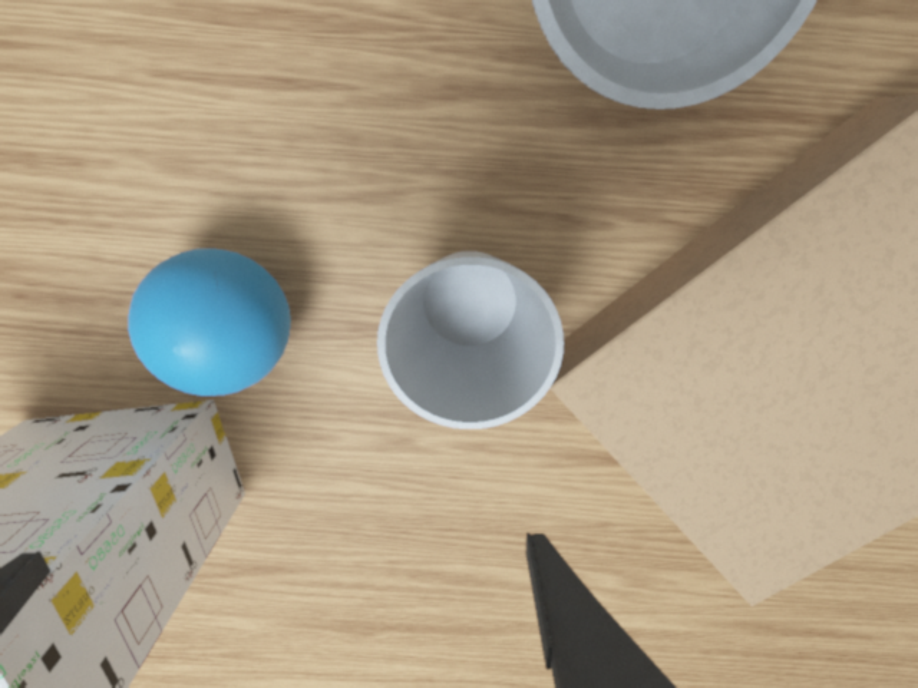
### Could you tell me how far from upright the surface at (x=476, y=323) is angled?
90°

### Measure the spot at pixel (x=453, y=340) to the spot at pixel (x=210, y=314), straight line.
0.10 meters

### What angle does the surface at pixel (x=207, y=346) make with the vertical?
68°

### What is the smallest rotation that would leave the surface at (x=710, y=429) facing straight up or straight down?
0°

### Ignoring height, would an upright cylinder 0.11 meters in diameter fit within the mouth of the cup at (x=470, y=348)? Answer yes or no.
no

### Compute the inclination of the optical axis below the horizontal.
68°

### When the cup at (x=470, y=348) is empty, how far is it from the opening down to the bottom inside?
0.05 meters

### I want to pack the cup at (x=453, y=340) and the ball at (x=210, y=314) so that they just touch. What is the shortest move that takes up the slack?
0.04 meters

